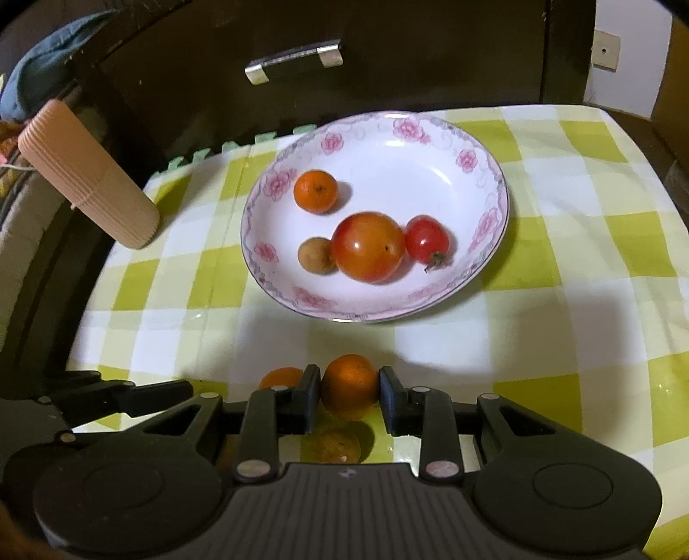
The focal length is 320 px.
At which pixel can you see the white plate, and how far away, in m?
(409, 179), 0.234 m

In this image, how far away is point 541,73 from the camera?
200mm

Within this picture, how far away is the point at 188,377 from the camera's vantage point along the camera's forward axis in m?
0.219

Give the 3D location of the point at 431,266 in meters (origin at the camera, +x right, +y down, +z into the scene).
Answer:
(0.050, -0.020, 0.187)

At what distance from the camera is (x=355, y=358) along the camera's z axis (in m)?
0.140

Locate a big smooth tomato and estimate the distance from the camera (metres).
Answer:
(368, 247), 0.178 metres

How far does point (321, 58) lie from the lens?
218 mm

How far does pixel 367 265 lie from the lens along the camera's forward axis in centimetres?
18.1

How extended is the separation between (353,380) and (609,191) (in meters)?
0.247

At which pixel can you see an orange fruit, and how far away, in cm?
[349, 385], 13.1 cm

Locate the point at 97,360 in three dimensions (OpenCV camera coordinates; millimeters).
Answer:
(-252, 61, 248)

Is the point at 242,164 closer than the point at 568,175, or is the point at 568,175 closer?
the point at 568,175

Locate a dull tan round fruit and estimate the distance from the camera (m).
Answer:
(316, 255), 0.200 m

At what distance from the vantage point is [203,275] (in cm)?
25.6

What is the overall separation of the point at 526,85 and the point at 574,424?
287 mm

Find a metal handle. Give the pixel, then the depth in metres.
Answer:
[294, 62], 0.224 metres

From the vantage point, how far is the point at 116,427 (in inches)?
8.38

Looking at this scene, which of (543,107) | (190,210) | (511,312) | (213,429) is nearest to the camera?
(213,429)

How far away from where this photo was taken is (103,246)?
0.320 metres

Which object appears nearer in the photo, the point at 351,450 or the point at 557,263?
the point at 351,450

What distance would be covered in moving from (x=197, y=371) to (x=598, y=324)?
11.10 inches

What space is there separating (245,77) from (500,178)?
0.258 meters

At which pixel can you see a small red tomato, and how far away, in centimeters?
[426, 239], 18.1 centimeters
